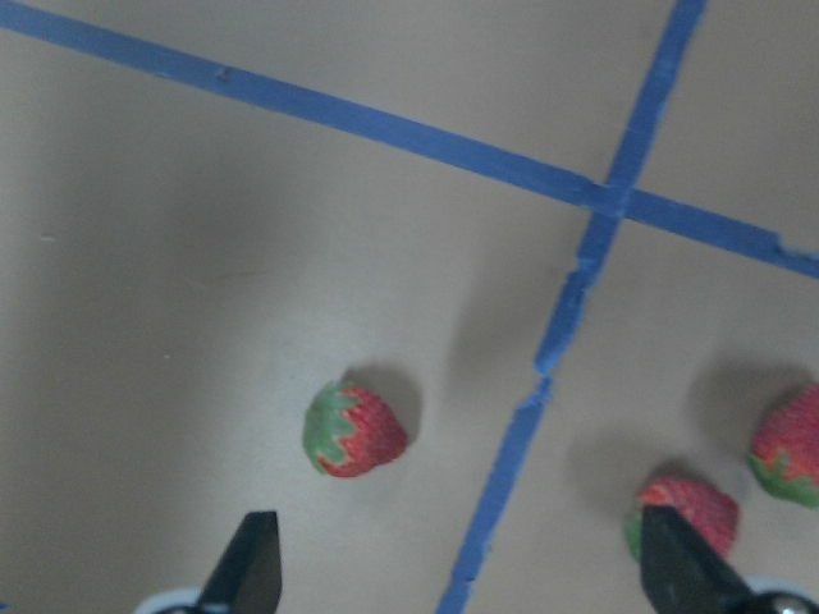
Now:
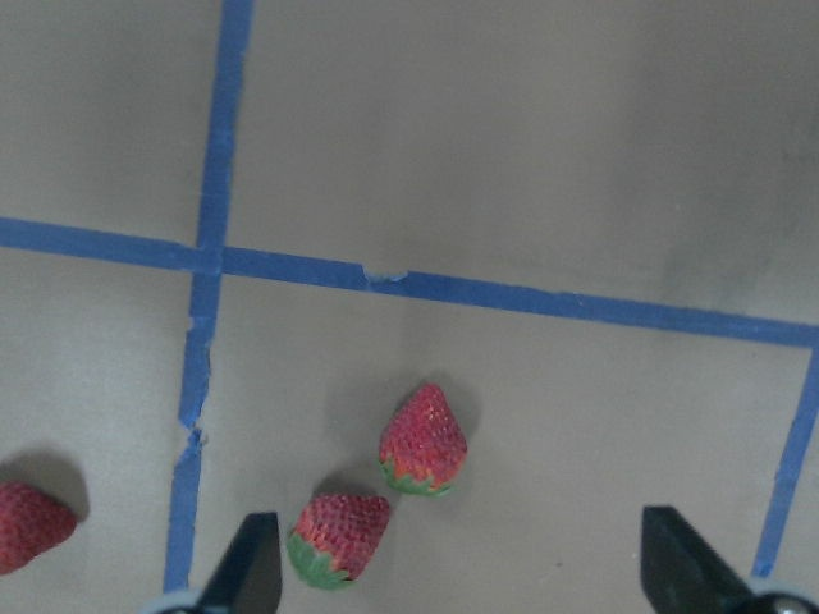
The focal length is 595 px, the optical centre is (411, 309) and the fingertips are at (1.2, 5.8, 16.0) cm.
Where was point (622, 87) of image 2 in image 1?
out of view
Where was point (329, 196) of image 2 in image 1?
[763, 151]
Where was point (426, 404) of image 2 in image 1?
out of view
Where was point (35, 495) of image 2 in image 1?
[387, 407]
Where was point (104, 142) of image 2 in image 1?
[541, 60]
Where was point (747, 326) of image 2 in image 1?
out of view
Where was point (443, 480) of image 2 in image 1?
out of view
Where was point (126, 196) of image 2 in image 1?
[547, 120]
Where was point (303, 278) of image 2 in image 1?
[709, 238]
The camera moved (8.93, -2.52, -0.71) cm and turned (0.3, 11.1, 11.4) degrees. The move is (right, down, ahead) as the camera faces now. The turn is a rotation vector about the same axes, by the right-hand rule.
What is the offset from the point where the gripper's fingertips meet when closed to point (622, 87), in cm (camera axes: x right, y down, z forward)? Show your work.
Same point in image 1: out of view, so can't triangulate
Depth ~ 21.1 cm
Right of the camera = (x - centre x) * depth / focal length = (622 - 411) * 21.1 / 595 = 7.5 cm
Down from the camera = (y - centre y) * depth / focal length = (87 - 309) * 21.1 / 595 = -7.9 cm
Offset = (right, down, depth) - fingertips = (7.5, -7.9, 21.1) - (1.2, 5.8, 16.0) = (6.3, -13.7, 5.1) cm
Between the fingers? no
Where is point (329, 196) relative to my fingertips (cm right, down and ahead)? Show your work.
Same point in image 1: (763, 151)
Lens distortion: small
Corrected for the turn = (763, 151) rotated by (-0.3, -11.1, -11.4) degrees = (589, 117)
Shift in x = 589 - 329 = 260 px
Pixels from centre = 589 - 411 = 178 px
Depth = (focal length * move right - pixels from centre * move ahead) / shift = (595 * 8.93 - 178 * (-0.71)) / 260 = (5313.35 - (-126.38)) / 260 = 5439.73 / 260 = 20.9 cm
Right of the camera = (x - centre x) * depth / focal length = (329 - 411) * 20.9 / 595 = -2.9 cm
Down from the camera = (y - centre y) * depth / focal length = (196 - 309) * 20.9 / 595 = -4.0 cm
Offset = (right, down, depth) - fingertips = (-2.9, -4.0, 20.9) - (1.2, 5.8, 16.0) = (-4.1, -9.8, 4.9) cm
Between the fingers? no
